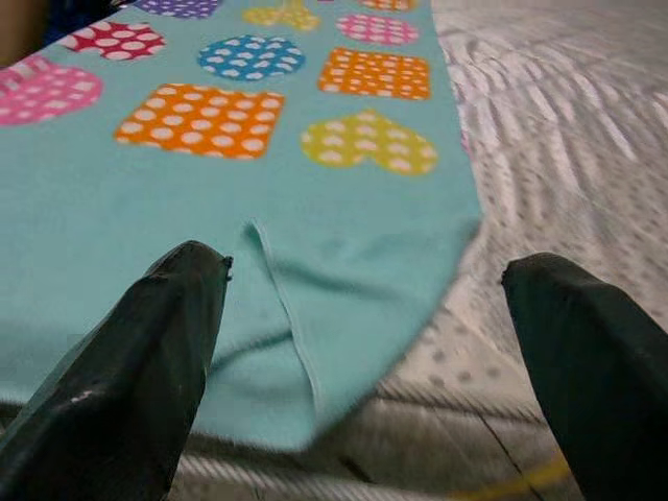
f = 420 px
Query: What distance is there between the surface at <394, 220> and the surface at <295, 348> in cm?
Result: About 13.4 centimeters.
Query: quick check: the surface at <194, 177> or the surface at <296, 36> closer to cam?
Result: The nearer one is the surface at <194, 177>.
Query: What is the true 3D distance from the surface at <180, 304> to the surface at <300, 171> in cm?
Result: 29.7 centimeters or so.
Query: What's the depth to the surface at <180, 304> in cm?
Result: It's about 7.2 centimeters away.
